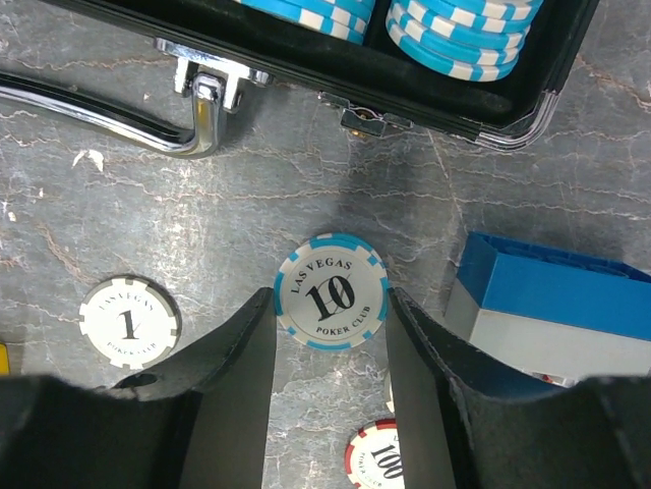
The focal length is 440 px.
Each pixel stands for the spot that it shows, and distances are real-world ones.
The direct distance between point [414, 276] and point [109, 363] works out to 133 mm.
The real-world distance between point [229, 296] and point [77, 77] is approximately 97 mm.
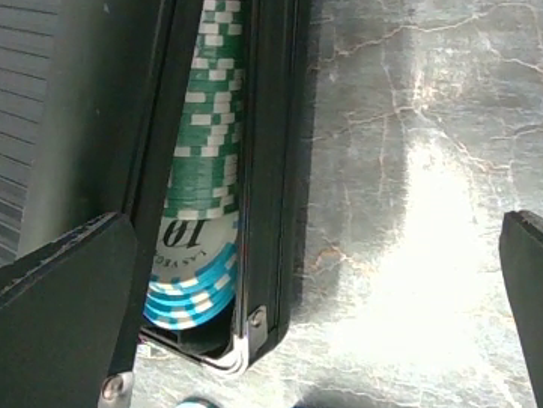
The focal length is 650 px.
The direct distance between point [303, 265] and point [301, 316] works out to 20 mm.
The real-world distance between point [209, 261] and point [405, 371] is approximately 76 mm.
